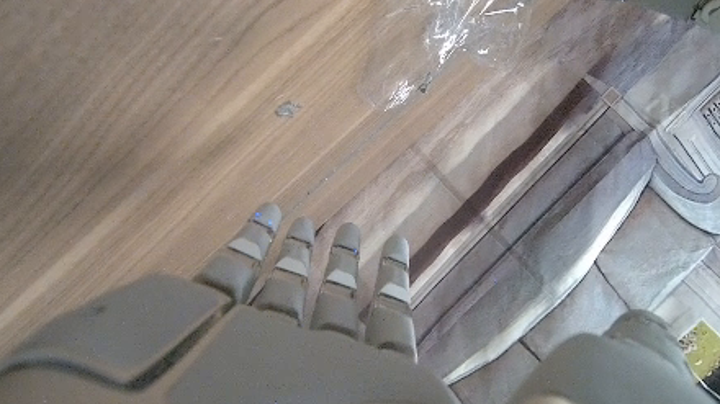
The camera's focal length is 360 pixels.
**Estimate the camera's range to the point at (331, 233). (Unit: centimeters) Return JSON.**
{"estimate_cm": 71.6}

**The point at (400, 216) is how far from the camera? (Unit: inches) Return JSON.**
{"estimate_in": 27.8}

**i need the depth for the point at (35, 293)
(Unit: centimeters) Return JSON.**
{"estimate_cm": 20.5}

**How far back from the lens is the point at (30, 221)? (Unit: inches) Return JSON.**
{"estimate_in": 6.4}

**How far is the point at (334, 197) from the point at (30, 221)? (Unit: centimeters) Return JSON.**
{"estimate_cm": 44.4}

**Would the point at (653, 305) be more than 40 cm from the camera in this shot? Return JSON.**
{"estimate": true}

